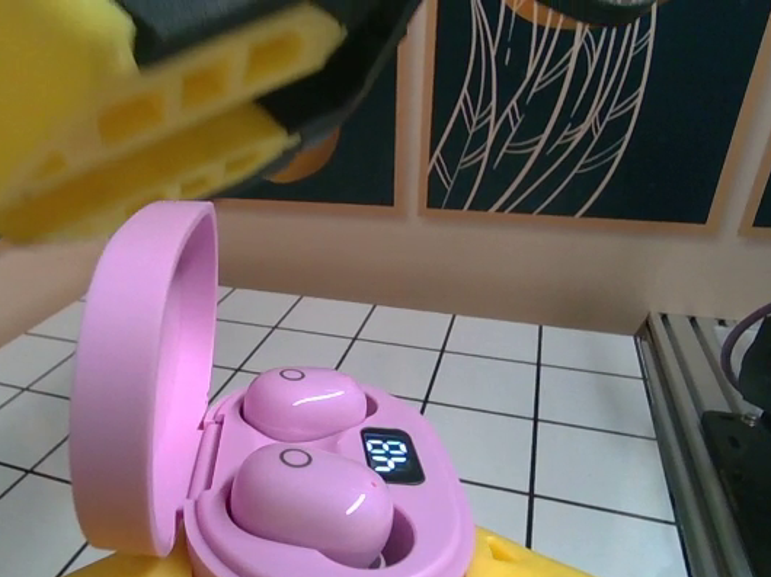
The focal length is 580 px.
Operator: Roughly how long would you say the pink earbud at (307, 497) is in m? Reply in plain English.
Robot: Roughly 0.020 metres at its longest.
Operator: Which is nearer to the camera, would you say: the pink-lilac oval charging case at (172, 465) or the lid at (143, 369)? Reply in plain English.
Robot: The lid sits closer.
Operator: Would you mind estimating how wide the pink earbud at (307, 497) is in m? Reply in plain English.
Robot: Probably around 0.012 metres.
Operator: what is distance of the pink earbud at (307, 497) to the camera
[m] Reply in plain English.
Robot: Maybe 0.069 metres.
